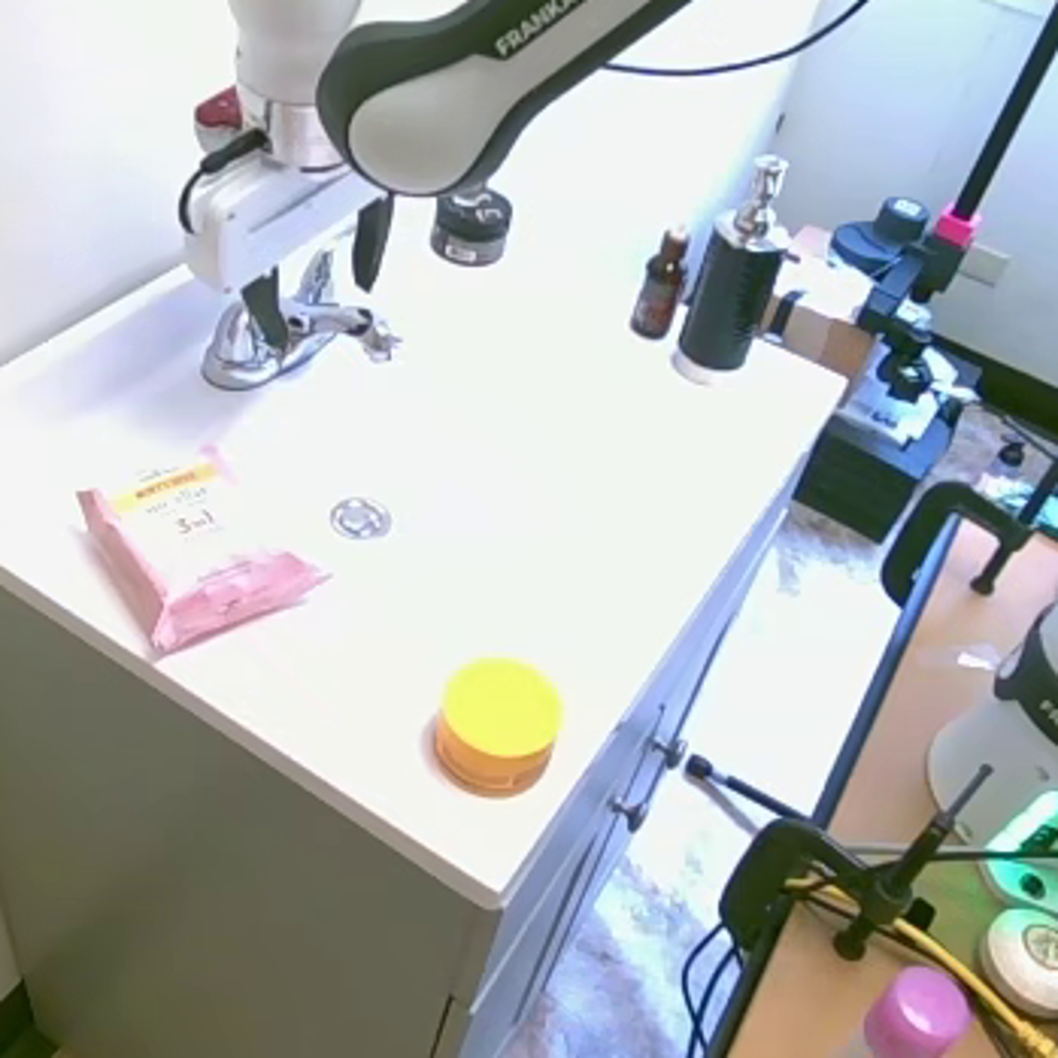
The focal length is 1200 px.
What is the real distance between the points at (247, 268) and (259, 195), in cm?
5.4
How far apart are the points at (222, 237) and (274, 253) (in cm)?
5.4
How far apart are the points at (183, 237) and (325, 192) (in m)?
0.099
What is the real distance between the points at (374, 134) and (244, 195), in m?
0.159
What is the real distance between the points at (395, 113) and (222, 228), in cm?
18.7
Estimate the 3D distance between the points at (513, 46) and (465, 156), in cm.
6.2
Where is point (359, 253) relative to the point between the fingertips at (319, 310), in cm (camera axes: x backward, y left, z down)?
1.1, -3.0, -4.1
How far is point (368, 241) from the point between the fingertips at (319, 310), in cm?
6.7
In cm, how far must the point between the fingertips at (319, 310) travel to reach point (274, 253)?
12.0
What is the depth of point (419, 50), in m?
0.569
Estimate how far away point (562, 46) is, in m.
0.556
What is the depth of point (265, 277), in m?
0.807
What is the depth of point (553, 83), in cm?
57.0
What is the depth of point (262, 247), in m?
0.772
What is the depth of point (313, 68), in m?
0.678
